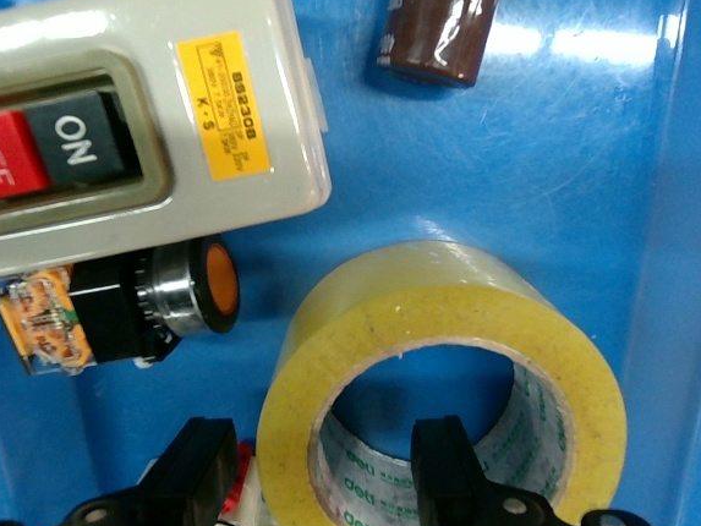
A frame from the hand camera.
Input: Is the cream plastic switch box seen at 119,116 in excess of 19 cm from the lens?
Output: No
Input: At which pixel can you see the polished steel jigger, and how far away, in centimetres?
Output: No polished steel jigger visible
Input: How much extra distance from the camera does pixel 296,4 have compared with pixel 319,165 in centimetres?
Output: 2.5
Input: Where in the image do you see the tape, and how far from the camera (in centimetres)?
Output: 442,399, 18.8 cm
